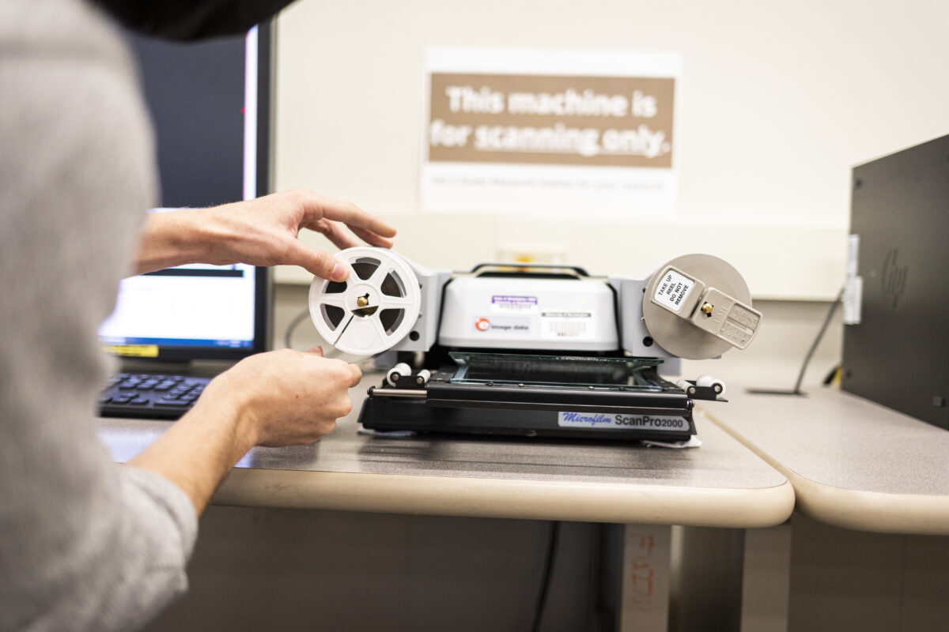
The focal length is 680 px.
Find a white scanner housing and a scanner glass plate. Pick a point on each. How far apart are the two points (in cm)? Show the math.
White scanner housing: at (530, 314), depth ≈ 57.6 cm
Scanner glass plate: at (555, 370), depth ≈ 58.1 cm
Gap in the image plane ≈ 5.3 cm
Depth gap = 58.1 - 57.6 = 0.5 cm
Total distance = √(gap in the image plane² + depth gap²) = √(5.3² + 0.5²) = 5.3 cm
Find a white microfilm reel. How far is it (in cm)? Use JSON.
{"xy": [366, 302], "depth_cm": 54.5}
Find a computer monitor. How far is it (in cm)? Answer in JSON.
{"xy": [201, 175], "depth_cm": 79.7}
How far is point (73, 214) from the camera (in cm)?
30.8
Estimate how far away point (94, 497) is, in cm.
33.1
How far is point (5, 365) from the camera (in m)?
0.298
